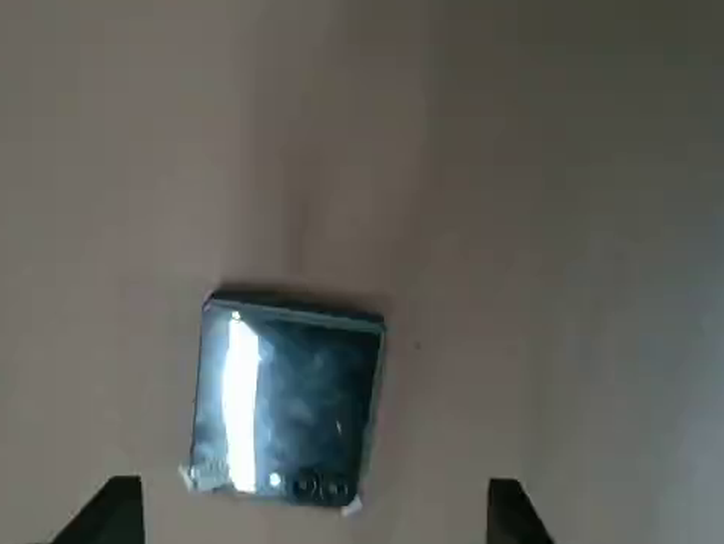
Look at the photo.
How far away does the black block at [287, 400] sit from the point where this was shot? 24.0 cm
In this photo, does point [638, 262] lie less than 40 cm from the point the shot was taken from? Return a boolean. True
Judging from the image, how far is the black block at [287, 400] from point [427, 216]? 9.4 cm
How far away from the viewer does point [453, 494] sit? 25.7 cm
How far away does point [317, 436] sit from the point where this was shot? 24.3 cm
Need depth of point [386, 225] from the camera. 23.7 cm
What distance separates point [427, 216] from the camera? 23.6 cm
